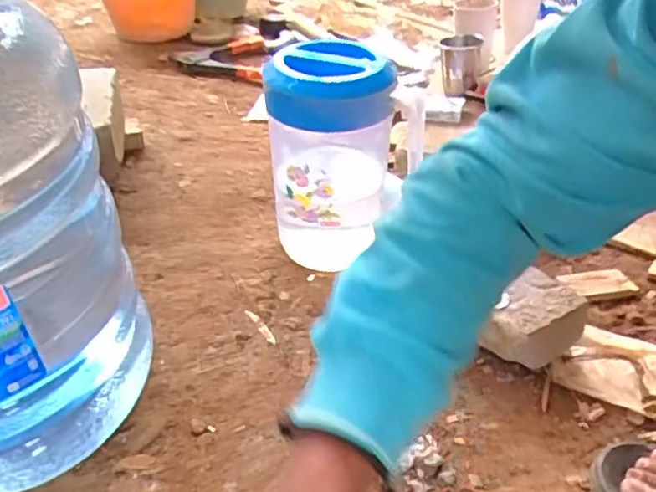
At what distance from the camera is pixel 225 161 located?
1.021m

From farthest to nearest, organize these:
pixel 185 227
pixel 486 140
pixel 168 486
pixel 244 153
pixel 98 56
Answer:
pixel 98 56 → pixel 244 153 → pixel 185 227 → pixel 168 486 → pixel 486 140

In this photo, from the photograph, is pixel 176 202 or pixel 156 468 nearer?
pixel 156 468

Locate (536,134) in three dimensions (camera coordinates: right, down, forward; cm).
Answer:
(10.1, -5.4, 30.0)

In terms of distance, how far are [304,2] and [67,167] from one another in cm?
130.4

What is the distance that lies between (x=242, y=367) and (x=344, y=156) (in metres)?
0.321

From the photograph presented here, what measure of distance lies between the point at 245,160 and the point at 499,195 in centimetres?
76.1

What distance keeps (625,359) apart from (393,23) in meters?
1.136

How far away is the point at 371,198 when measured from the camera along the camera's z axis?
0.755 metres

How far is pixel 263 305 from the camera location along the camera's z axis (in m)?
0.747

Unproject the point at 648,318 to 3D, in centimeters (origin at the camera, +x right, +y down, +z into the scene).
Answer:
(38.0, 8.6, 74.0)

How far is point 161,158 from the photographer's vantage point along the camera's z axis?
1.027 metres

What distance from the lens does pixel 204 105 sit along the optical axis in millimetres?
1190

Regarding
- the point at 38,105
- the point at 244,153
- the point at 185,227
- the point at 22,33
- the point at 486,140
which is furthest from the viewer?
the point at 244,153

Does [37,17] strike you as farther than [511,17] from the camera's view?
No

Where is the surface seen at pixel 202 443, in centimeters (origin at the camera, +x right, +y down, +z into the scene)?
(-11.6, 18.3, 57.9)

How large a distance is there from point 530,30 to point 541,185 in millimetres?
935

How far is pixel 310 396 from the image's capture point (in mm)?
296

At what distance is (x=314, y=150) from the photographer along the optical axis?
2.628 feet

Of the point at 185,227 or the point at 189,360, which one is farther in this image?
the point at 185,227

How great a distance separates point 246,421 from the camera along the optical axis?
60.3 centimetres

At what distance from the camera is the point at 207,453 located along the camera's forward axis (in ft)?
1.869

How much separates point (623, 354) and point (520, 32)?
649mm
